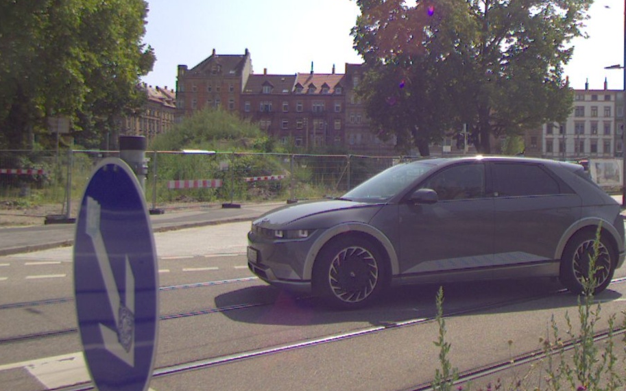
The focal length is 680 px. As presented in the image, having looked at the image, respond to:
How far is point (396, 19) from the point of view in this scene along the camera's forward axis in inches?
1949

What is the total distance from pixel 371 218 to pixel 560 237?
2.40 metres

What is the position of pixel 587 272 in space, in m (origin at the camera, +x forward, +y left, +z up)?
(7.94, -3.32, -0.90)

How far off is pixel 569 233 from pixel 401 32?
145 feet

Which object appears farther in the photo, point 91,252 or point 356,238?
point 91,252

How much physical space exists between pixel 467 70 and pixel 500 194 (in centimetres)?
5455

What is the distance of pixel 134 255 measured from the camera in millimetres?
11049

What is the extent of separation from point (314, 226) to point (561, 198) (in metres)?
2.91

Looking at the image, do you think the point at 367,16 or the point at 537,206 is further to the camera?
the point at 367,16

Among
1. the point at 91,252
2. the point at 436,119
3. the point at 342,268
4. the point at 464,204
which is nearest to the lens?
the point at 342,268

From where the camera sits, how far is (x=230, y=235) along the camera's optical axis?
13919 millimetres

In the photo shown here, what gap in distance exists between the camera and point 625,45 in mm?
22342

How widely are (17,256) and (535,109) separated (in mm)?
48380

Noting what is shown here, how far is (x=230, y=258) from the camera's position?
10476 millimetres

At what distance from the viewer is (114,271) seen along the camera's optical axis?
30.2 ft

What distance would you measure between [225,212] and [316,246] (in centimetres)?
1295

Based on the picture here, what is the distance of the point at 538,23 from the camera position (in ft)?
190

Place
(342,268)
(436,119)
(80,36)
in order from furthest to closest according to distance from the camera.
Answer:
(436,119)
(80,36)
(342,268)

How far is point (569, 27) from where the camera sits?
55266 mm

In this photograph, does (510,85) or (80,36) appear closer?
(80,36)

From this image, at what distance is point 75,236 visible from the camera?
1394cm

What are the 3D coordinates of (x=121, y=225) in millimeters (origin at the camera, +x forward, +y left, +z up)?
(15669, 4252, -635)

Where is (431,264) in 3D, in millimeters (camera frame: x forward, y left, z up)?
(7199, -1287, -709)
